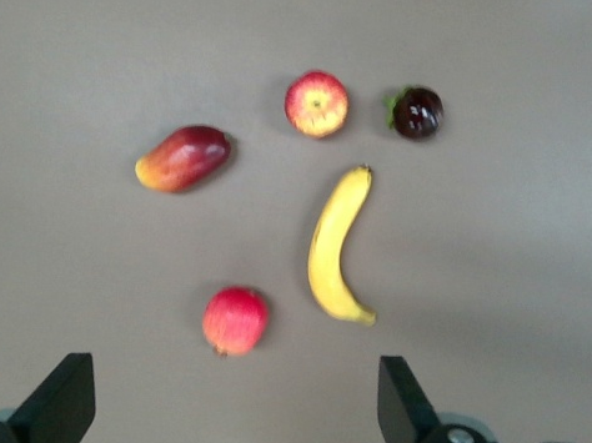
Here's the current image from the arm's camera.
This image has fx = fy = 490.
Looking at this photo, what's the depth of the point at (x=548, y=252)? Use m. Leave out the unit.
0.600
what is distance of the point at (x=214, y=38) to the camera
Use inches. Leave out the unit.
23.6
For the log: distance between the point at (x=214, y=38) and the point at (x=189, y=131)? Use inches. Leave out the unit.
5.2
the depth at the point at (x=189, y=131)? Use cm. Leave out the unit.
56.8
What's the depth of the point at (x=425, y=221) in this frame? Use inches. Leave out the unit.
23.9
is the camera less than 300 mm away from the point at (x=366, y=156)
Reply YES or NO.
NO
